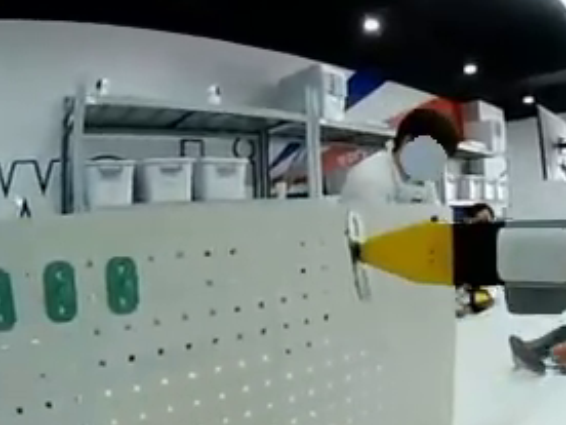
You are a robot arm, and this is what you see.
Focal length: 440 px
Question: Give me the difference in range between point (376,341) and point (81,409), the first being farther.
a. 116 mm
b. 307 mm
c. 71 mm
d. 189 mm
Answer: d. 189 mm

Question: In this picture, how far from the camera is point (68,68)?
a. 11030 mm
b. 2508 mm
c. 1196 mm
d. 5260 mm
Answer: b. 2508 mm

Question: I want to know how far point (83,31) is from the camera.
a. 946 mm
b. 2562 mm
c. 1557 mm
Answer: b. 2562 mm

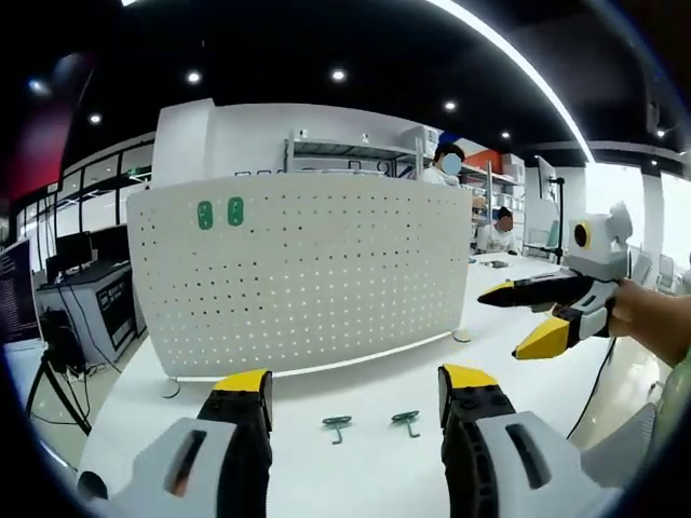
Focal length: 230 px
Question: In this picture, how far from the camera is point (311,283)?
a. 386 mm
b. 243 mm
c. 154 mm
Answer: a. 386 mm

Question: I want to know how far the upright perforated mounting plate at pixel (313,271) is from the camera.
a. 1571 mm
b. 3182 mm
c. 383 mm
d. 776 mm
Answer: c. 383 mm

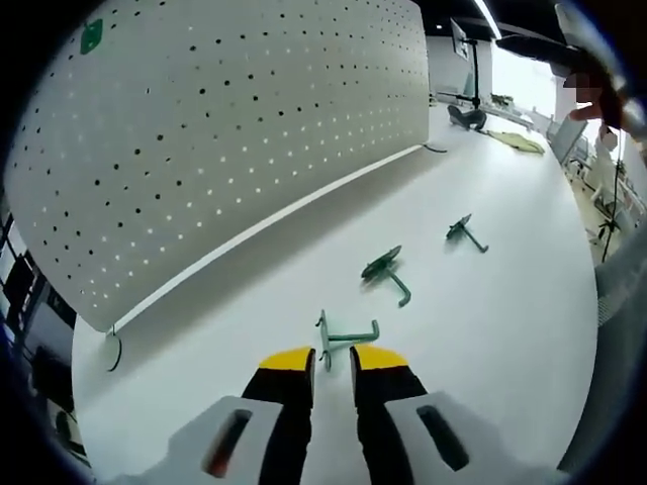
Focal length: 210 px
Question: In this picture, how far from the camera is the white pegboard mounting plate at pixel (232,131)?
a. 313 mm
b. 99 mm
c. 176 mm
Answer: c. 176 mm

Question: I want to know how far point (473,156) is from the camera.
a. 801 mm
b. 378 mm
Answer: b. 378 mm

